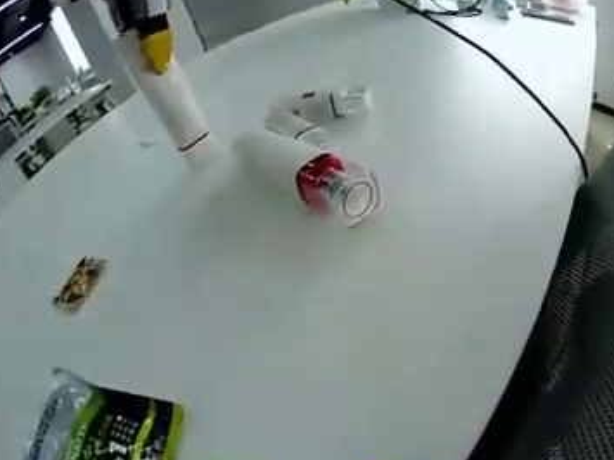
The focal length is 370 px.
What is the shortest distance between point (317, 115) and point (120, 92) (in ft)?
8.852

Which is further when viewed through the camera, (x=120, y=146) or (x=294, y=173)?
(x=120, y=146)

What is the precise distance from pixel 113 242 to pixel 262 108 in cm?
28.2

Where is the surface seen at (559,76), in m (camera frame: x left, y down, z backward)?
(-0.357, -0.246, -0.407)

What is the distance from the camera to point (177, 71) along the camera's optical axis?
1.157ft

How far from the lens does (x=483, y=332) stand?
0.177 m

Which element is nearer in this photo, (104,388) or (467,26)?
(104,388)

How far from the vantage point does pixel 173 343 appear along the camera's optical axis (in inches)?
9.15

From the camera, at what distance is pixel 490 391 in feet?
0.498

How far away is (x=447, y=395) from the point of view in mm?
158

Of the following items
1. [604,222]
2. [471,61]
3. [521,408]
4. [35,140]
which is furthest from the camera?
[35,140]

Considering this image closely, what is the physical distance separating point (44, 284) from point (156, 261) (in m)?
0.196

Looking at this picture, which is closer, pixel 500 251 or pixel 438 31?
pixel 500 251

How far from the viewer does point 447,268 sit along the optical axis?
216 mm

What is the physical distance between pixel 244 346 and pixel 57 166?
2.761 ft

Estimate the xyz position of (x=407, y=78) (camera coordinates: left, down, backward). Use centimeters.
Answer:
(-13.7, -21.8, -47.1)

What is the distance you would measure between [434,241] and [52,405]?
31.9cm

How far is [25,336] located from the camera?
30.0 cm

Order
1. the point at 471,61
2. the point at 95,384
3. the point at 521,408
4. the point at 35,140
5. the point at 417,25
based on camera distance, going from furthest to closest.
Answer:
the point at 35,140
the point at 417,25
the point at 471,61
the point at 95,384
the point at 521,408

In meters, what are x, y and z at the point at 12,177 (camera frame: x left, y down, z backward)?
(1.769, -0.434, -1.689)

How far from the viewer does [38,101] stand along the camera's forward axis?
3798 mm

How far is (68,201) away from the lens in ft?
1.736
